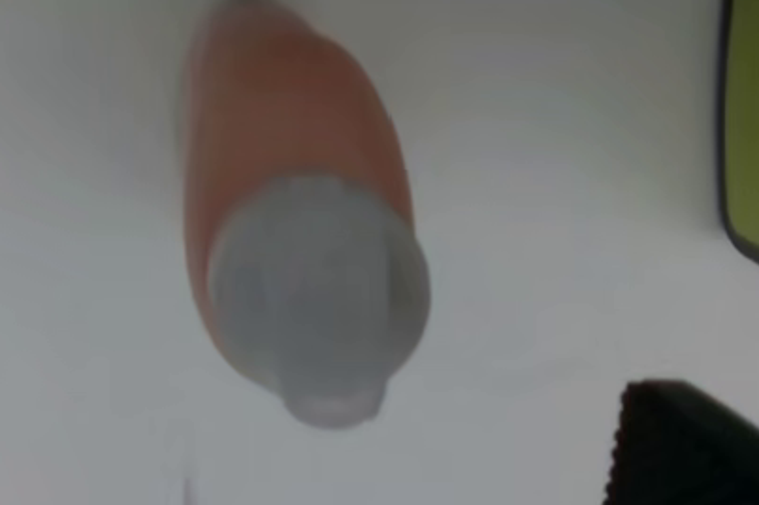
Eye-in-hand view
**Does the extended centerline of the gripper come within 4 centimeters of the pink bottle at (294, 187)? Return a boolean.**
true

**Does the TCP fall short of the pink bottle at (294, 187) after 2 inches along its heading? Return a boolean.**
false

